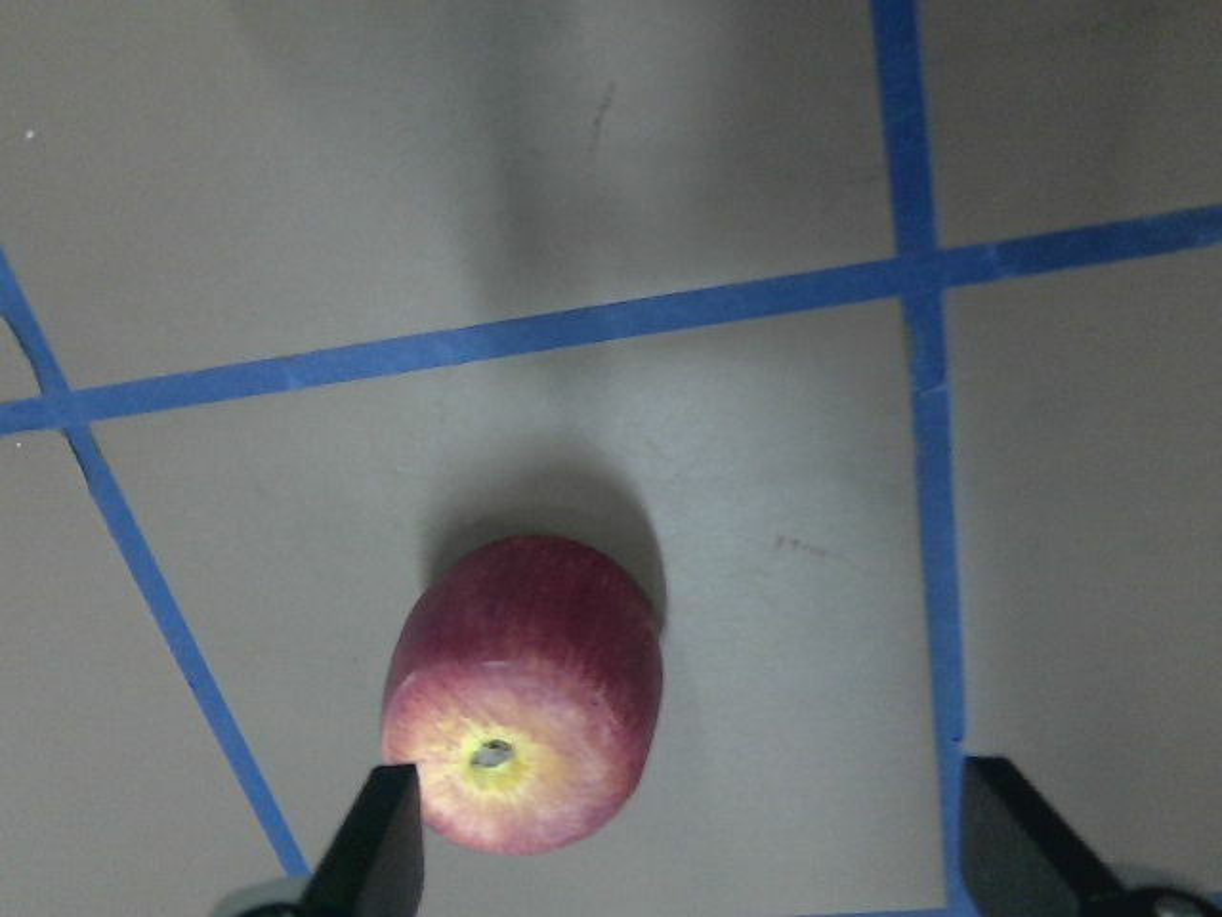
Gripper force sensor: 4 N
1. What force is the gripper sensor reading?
4 N
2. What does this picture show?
A red apple with a yellowish end sits on a grey surface marked with strips of blue tape, with the dark tips of a gripper at the bottom edge.
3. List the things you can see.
Apple, blue tape, grey surface, gripper fingers
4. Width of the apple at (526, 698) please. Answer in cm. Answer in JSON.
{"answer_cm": 6.9}
